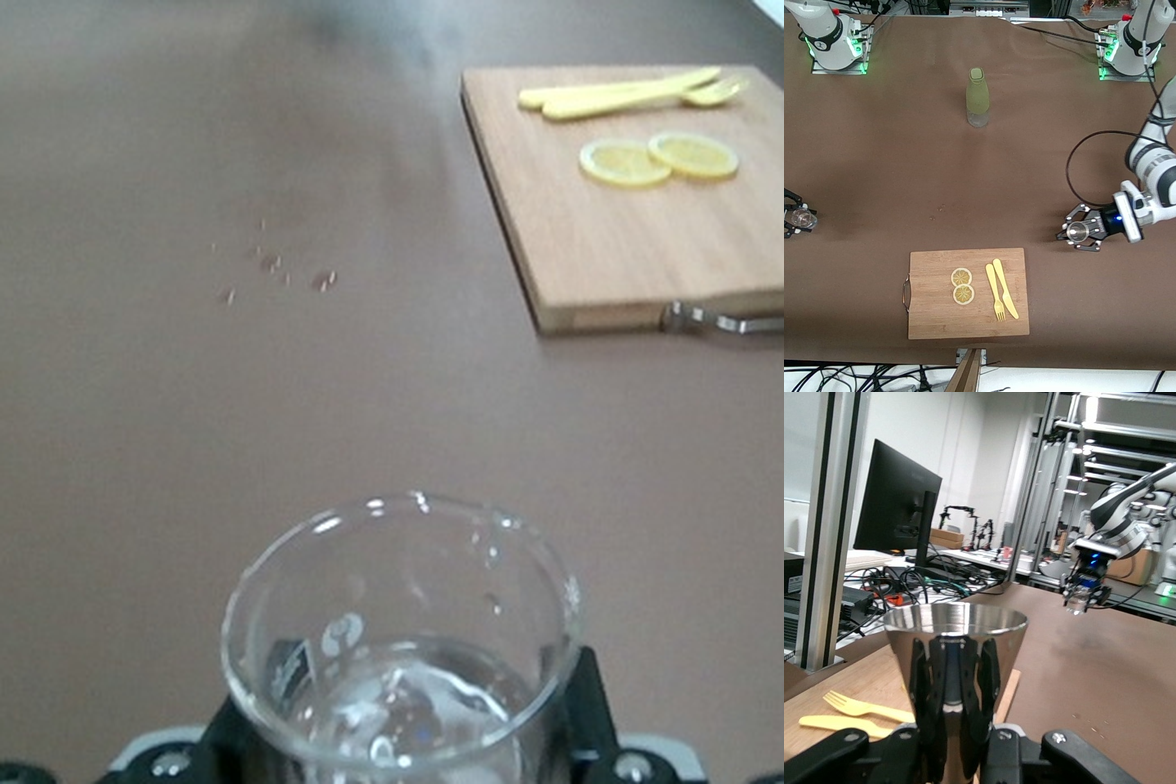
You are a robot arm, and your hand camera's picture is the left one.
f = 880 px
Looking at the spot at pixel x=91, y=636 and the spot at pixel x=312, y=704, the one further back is the spot at pixel x=91, y=636.
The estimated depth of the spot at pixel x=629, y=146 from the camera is 21.1 inches.
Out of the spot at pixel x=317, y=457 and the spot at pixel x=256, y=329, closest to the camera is the spot at pixel x=317, y=457.
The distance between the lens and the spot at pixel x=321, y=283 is 18.1 inches.
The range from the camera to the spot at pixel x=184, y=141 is 23.9 inches.
